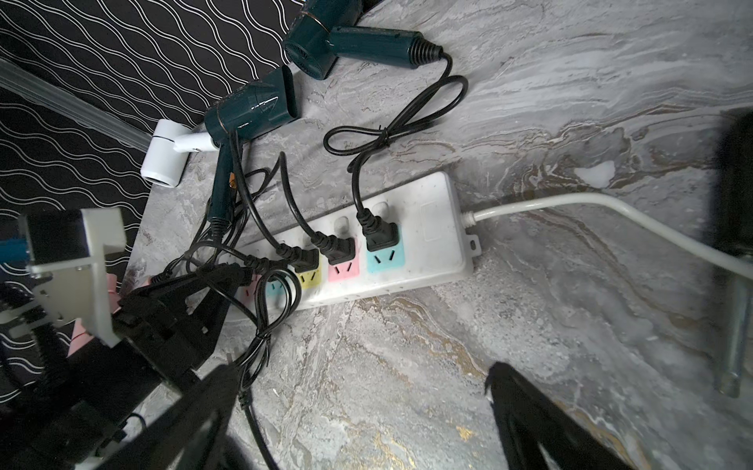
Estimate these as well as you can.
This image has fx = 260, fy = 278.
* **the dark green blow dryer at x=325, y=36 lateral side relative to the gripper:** left
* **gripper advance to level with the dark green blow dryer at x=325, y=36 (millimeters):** 346
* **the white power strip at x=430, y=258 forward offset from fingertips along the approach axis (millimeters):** 104
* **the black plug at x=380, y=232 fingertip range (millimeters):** 119
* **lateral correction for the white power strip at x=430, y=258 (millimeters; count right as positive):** 42
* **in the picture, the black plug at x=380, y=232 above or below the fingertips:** above
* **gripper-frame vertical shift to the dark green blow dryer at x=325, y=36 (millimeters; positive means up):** 145
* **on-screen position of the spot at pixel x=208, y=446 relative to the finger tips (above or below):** below
